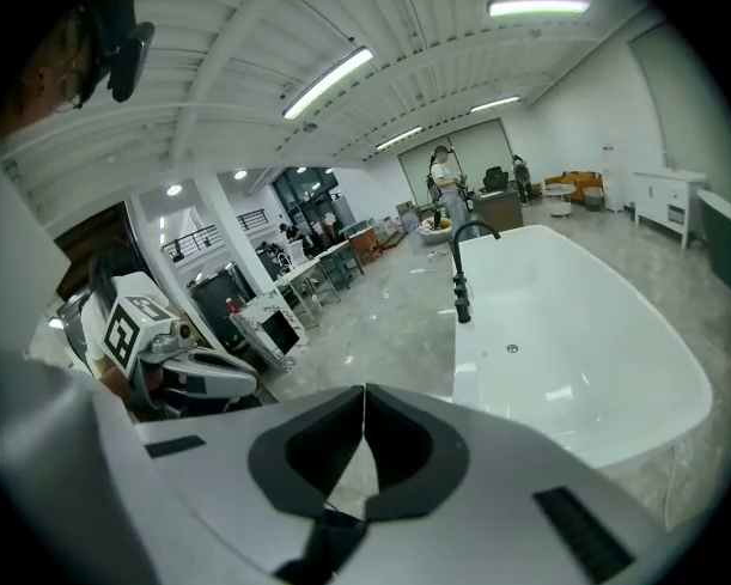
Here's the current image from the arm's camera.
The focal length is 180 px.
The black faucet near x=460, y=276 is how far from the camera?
roughly 2.5 ft

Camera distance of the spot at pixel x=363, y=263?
roughly 14.7 ft

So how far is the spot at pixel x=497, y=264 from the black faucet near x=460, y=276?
roughly 2.4 ft

